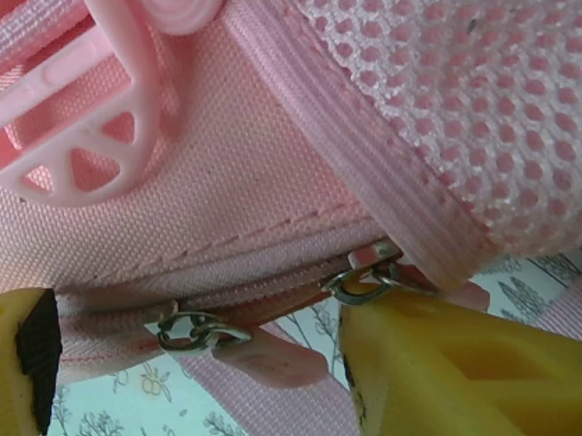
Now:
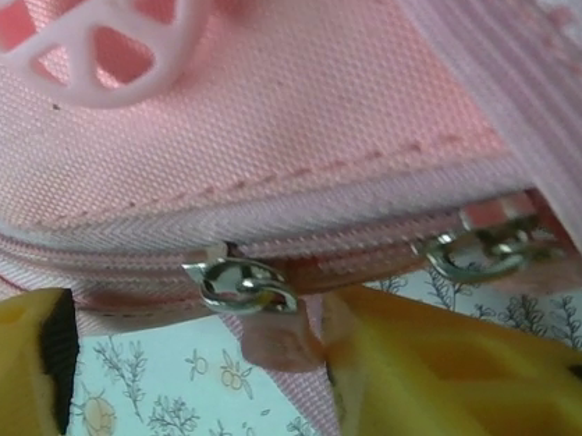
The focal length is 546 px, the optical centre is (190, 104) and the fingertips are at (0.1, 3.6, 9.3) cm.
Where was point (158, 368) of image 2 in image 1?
[81, 386]
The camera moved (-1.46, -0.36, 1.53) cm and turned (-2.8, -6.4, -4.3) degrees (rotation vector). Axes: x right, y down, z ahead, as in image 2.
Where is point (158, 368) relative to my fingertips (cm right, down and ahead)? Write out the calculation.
Match in image 1: (81, 386)
Lens distortion: small
Corrected for the turn = (81, 386) rotated by (2.8, 6.4, 4.3) degrees = (126, 342)
Shift in x = 126 - 158 = -32 px
Pixels from centre = 126 - 190 = -64 px
Depth = (focal length * move right - pixels from centre * move ahead) / shift = (546 * (-1.46) - (-64) * 1.53) / (-32) = (-797.16 - (-97.92)) / (-32) = -699.24 / (-32) = 21.9 cm
Right of the camera = (x - centre x) * depth / focal length = (158 - 190) * 21.9 / 546 = -1.3 cm
Down from the camera = (y - centre y) * depth / focal length = (368 - 104) * 21.9 / 546 = 10.6 cm
From the fingertips = (right, down, depth) - fingertips = (-1.3, 10.6, 21.9) - (0.1, 3.6, 9.3) = (-1.4, 7.0, 12.6) cm
If I closed now, would that point be between the fingertips? no
